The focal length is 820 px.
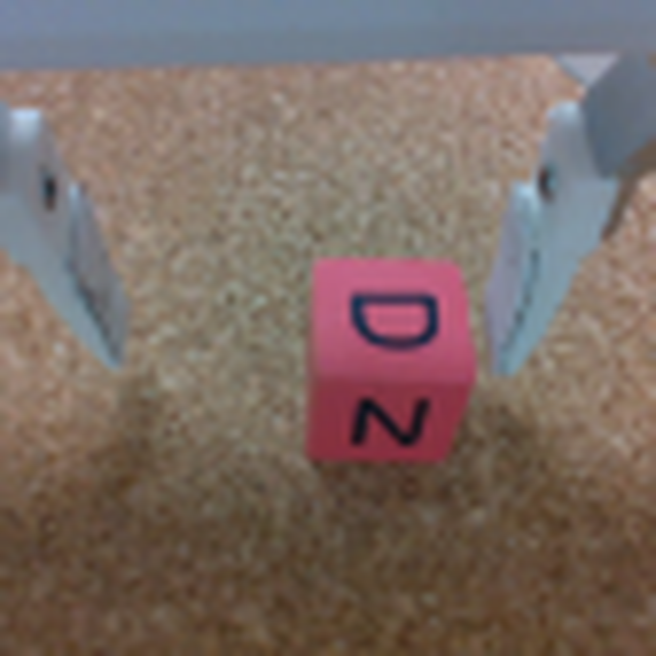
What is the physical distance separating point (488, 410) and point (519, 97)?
0.132 m

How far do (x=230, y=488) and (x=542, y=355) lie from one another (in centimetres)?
9.0

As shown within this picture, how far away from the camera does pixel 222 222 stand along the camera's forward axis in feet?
0.793

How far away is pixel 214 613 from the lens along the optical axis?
173mm

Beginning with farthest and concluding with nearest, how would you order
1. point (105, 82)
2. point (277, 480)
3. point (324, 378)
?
1. point (105, 82)
2. point (277, 480)
3. point (324, 378)

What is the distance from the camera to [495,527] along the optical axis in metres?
0.190

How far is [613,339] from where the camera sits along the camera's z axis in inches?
8.90

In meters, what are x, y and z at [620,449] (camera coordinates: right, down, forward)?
(0.071, 0.030, 0.205)

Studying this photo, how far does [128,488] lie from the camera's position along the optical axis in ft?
0.619

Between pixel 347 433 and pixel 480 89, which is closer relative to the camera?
pixel 347 433

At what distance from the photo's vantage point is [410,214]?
0.250 m

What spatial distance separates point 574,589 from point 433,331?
65mm

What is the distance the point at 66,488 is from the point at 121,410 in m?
0.023

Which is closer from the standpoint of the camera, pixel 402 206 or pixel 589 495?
pixel 589 495

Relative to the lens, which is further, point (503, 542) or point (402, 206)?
point (402, 206)

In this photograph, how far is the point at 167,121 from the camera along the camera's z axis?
267mm

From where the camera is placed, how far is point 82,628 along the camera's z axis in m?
0.169

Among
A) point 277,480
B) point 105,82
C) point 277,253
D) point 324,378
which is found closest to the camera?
point 324,378

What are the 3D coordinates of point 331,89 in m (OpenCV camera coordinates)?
(-0.001, -0.083, 0.284)

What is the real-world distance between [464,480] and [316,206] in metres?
0.097

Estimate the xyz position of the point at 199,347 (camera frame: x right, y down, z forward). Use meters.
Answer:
(-0.036, 0.005, 0.214)

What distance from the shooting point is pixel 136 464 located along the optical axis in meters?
0.192

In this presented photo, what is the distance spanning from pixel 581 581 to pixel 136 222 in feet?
0.500
